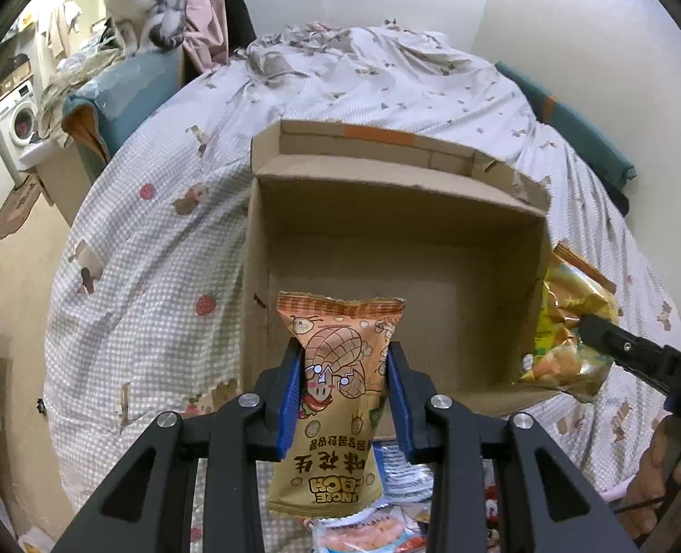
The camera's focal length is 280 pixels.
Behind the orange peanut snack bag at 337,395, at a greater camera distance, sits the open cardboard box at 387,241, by 19.9 cm.
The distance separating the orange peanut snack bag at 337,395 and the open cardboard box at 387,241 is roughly 22.1 cm.
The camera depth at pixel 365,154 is 34.9 cm.
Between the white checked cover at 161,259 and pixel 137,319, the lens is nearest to pixel 137,319.
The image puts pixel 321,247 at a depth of 28.7 cm.
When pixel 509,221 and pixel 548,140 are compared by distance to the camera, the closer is pixel 509,221.
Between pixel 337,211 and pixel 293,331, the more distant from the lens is pixel 337,211.
